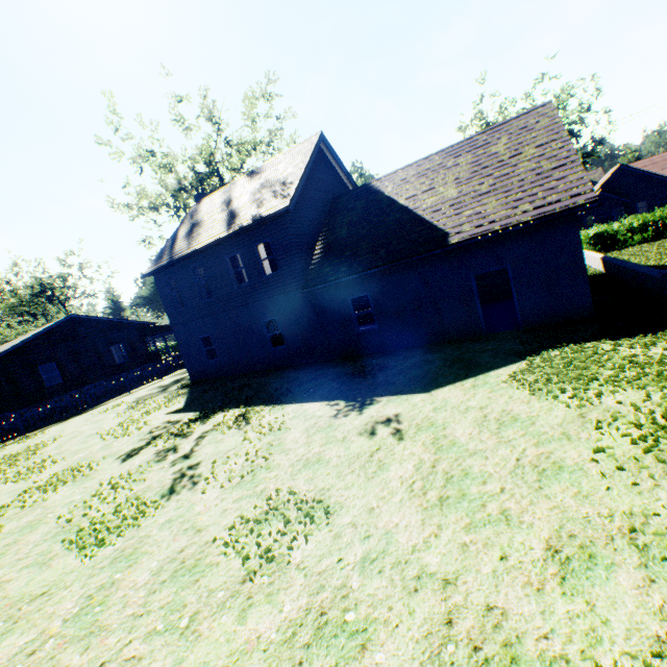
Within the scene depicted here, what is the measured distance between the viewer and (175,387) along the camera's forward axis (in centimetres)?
2033

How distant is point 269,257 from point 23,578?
12778 millimetres

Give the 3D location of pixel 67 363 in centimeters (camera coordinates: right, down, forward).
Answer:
(-2025, 226, 2536)

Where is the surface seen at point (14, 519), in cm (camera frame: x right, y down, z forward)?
(-766, 446, 799)

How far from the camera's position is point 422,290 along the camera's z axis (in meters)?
12.6

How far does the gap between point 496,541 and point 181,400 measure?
15.2m

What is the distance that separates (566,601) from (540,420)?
10.9 feet

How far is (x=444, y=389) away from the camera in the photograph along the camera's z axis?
8266 mm

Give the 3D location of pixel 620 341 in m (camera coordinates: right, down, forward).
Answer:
(6.94, 0.19, 8.06)

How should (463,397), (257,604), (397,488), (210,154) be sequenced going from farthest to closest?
(210,154) > (463,397) > (397,488) > (257,604)

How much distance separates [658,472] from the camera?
3.99 meters

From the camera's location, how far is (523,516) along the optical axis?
3.92 metres

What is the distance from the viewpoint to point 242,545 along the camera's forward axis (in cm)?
474

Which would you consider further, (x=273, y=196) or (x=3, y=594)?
(x=273, y=196)

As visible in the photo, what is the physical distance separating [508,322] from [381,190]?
867cm

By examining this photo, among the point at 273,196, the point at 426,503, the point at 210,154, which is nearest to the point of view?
the point at 426,503

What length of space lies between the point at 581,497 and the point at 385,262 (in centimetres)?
1009

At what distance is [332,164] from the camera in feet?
64.5

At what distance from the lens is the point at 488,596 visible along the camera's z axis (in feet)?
10.3

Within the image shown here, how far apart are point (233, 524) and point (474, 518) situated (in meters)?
3.58

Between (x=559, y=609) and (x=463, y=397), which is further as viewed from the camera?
(x=463, y=397)

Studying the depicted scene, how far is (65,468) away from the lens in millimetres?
10766

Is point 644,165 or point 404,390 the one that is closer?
point 404,390
